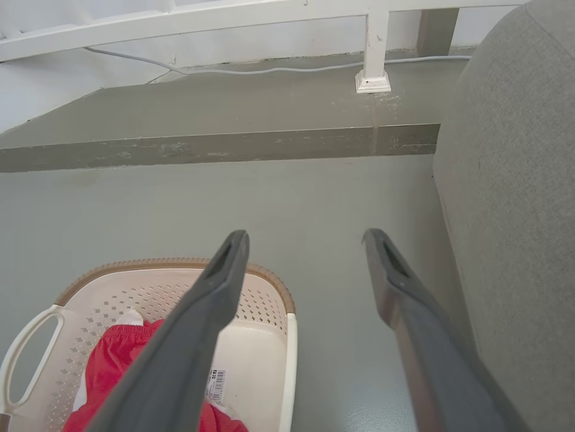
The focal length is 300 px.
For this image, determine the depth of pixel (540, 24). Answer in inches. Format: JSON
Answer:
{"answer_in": 9.1}
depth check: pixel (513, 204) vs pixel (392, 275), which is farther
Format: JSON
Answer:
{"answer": "pixel (513, 204)"}
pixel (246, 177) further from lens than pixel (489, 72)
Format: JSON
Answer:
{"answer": true}
